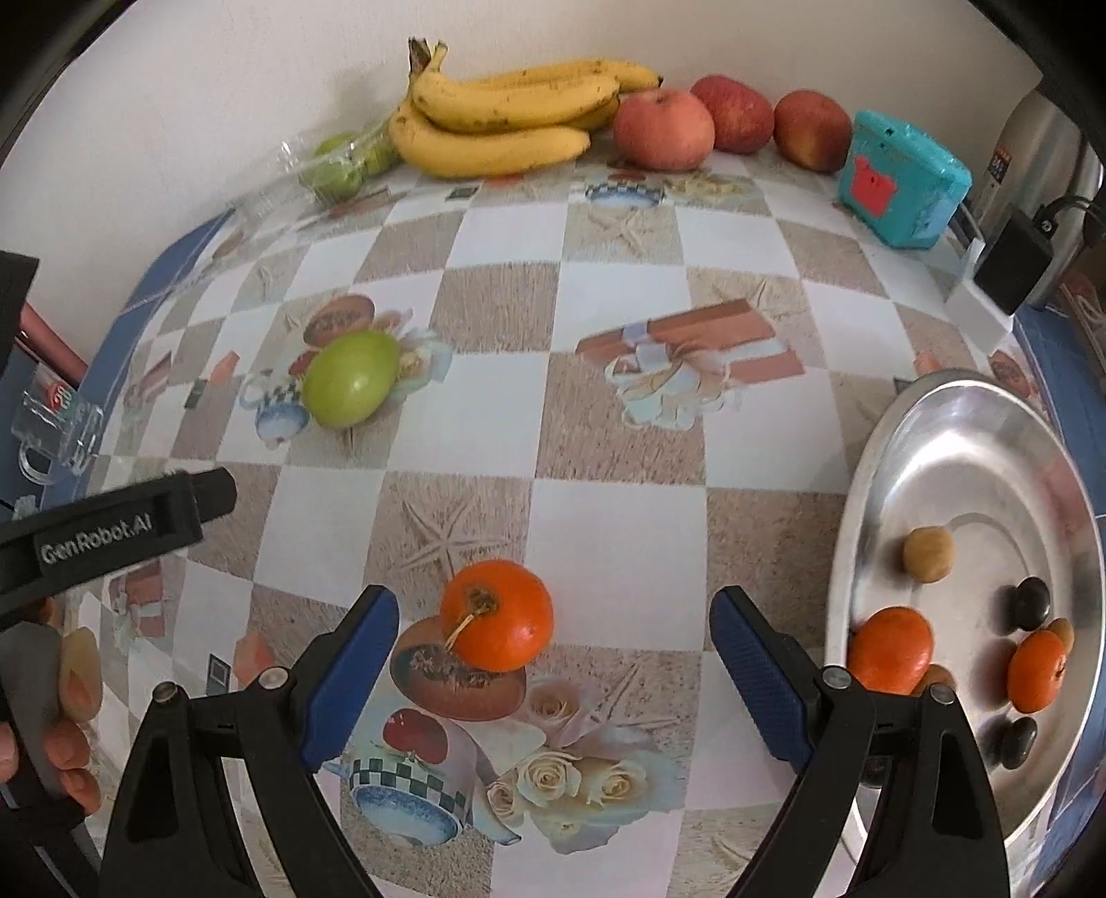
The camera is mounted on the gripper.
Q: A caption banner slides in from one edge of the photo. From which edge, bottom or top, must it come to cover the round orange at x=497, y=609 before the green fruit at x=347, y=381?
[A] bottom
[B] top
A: A
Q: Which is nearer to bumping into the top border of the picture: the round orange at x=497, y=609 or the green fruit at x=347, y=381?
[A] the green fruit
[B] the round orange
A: A
